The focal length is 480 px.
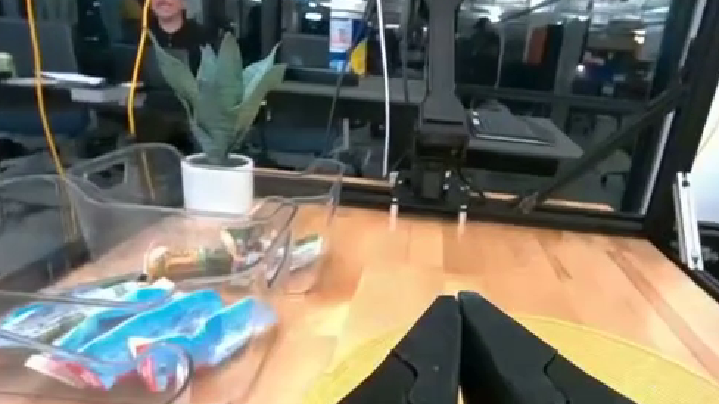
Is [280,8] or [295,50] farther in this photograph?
[295,50]

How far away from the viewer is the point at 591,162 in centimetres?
70.9

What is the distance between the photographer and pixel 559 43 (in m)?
3.220

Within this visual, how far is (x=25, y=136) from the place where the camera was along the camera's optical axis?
3.281 m

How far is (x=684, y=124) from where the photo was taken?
66.2cm

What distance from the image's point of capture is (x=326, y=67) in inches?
54.14

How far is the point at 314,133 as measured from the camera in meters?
1.120

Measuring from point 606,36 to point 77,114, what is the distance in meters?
3.151

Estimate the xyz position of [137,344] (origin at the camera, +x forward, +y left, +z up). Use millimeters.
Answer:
(345, 156, -101)

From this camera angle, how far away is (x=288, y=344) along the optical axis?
403 millimetres

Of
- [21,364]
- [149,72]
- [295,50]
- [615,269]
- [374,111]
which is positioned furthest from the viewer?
[149,72]

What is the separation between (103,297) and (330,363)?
0.641 ft

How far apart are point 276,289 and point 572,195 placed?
59.7 cm

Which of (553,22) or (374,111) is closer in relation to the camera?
(374,111)

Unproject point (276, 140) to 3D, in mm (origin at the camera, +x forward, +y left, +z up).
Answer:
(1143, 191, 141)

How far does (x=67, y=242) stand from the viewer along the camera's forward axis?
50.5 centimetres

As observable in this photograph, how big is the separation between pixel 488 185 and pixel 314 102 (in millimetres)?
428
